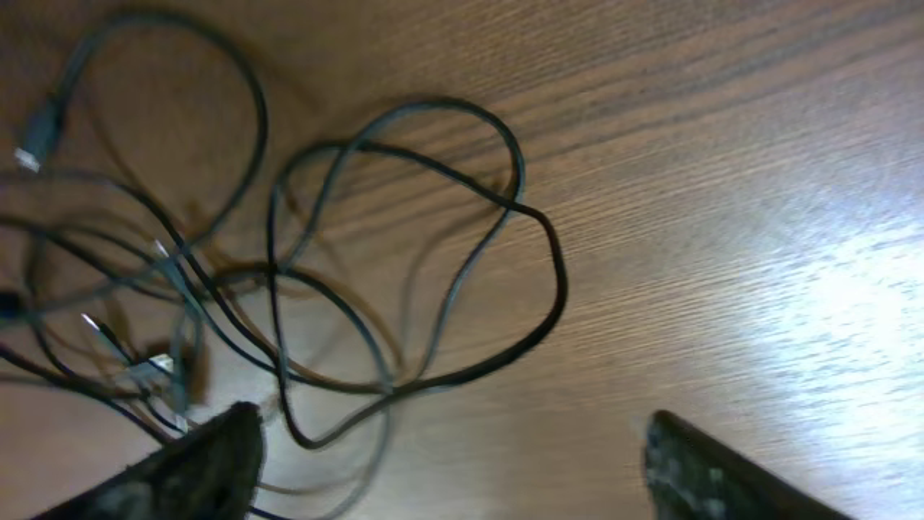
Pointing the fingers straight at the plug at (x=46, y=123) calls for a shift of 20.3 cm left and 3.7 cm up.
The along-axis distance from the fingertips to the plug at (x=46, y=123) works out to 16.1 cm.
